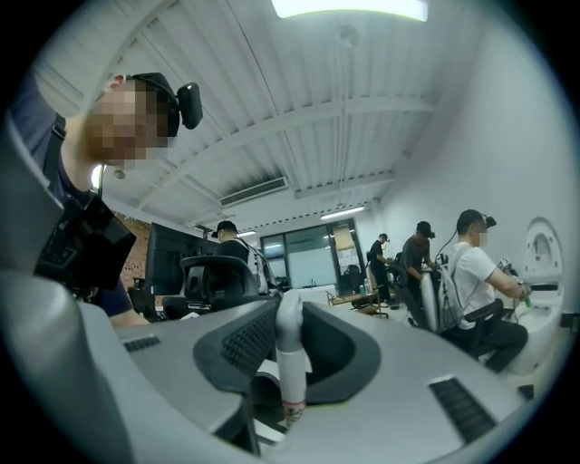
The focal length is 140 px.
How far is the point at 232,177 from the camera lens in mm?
2376

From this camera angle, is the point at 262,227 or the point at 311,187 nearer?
the point at 311,187

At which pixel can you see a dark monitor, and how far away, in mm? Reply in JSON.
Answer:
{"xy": [173, 258], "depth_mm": 1169}

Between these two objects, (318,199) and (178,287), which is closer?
(178,287)

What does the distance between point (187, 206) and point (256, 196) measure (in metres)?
1.945

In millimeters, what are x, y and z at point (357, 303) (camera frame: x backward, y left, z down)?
(-2048, -1182, 1272)

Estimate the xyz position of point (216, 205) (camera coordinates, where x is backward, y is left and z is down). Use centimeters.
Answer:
(-306.7, 176.5, -58.8)

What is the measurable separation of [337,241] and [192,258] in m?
4.238

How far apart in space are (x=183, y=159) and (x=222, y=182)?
0.844 metres

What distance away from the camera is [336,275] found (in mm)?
4045

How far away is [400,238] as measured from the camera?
9.597 ft

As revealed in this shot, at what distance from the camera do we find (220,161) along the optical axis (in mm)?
1973

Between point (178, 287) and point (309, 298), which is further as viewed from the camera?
point (309, 298)

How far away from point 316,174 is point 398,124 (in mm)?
1726

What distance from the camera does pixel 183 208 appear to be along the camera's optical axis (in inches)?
116.24

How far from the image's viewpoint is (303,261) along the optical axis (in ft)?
14.349

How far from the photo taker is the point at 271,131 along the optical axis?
4.754 ft

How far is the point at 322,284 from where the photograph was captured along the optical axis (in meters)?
4.136
